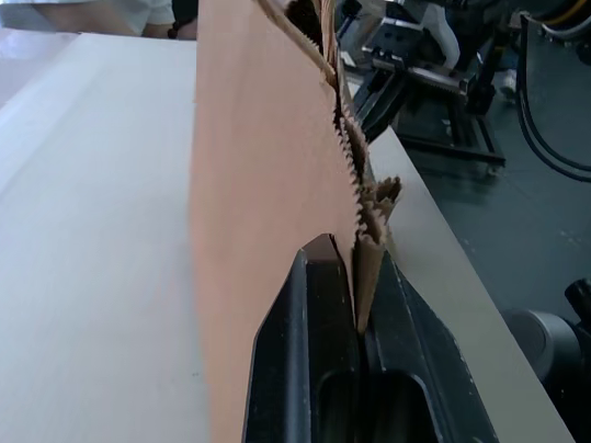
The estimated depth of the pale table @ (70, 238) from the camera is 26.9 cm.
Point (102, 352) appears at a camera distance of 21.0 cm.
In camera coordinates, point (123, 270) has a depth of 25.2 cm.
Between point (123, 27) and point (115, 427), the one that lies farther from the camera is point (123, 27).
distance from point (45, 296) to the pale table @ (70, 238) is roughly 4.7 cm
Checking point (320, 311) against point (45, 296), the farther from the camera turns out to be point (45, 296).
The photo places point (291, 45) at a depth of 9.2 cm.
